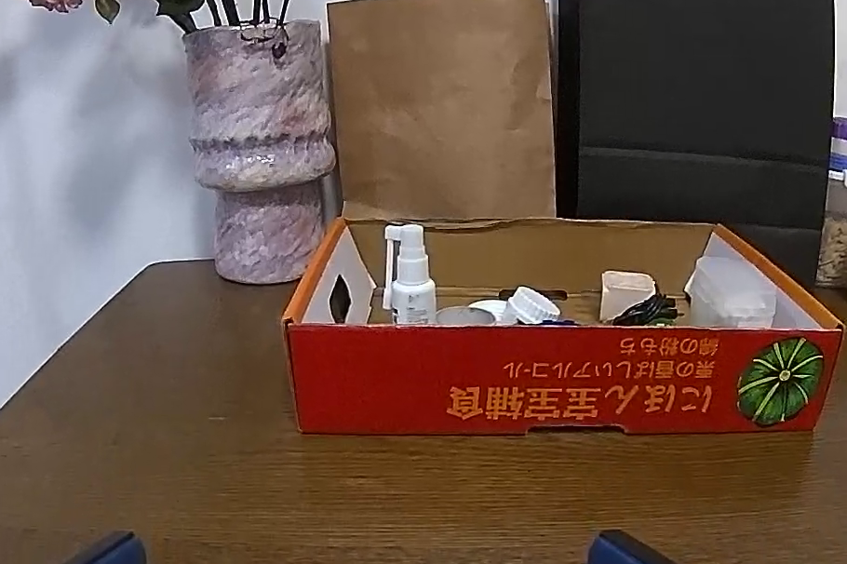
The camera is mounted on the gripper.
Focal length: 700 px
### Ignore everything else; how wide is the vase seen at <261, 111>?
Approx. 12.8 centimetres

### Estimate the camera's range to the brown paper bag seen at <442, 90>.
Approx. 60.2 centimetres

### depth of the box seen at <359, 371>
Approx. 38.3 centimetres

